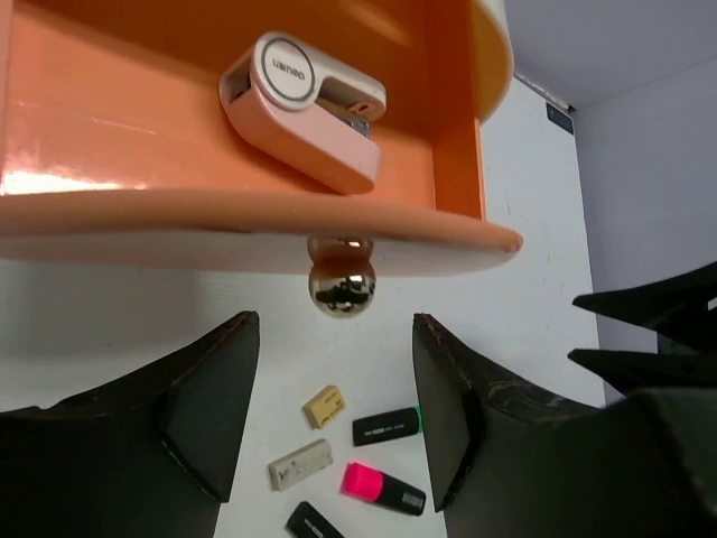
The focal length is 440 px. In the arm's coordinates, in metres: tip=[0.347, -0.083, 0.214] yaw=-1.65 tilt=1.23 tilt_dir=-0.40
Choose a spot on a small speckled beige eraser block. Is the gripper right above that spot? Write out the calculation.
Small speckled beige eraser block: pixel (327, 404)
Spot straight below the gripper: (334, 322)
Gap right in the image ~ 0.148 m
Gap up in the image ~ -0.041 m
Image right, in the arm's axes = (cos(yaw), sin(yaw)) = (cos(-1.65), sin(-1.65)) = (-0.079, -0.997)
Image up, in the arm's axes = (-sin(yaw), cos(yaw)) = (0.997, -0.079)
Move = gap right * image right + gap up * image up = 0.148 * (-0.079, -0.997) + (-0.041) * (0.997, -0.079) = (-0.053, -0.144) m
New position = tip + move = (0.347, -0.083) + (-0.053, -0.144) = (0.294, -0.227) m
Distance to move = sqrt((-0.053)**2 + (-0.144)**2) = 0.153 m
Lined up (within 0.02 m)? 0.153 >= 0.02, so no
